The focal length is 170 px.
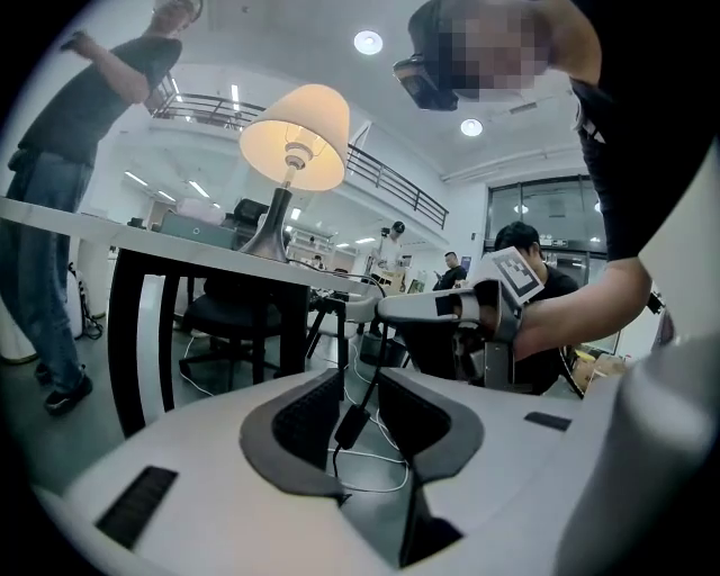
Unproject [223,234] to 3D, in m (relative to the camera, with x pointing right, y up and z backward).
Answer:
(-0.439, 0.171, -0.443)

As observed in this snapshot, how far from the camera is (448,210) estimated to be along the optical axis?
181.22 inches

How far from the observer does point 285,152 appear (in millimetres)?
261

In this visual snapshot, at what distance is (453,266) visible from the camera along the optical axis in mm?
2529

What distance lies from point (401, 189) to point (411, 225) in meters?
0.953

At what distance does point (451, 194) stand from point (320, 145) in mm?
5815

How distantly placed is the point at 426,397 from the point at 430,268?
528.9 cm

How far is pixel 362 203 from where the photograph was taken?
3334 mm

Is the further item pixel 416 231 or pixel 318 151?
pixel 416 231

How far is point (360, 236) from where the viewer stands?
15.448 ft

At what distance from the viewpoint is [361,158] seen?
3.316 meters

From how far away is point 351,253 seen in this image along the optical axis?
4868mm

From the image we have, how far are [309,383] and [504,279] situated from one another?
19.2 cm

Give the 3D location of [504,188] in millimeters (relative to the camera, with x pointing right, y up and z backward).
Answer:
(3894, 2709, -3391)

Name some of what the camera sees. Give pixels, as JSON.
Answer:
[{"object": "table", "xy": [114, 233]}, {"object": "black inline switch", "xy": [351, 429]}]

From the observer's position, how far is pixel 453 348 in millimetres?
179

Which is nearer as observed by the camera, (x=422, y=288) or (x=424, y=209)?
(x=422, y=288)

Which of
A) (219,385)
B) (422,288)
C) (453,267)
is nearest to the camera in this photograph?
(219,385)
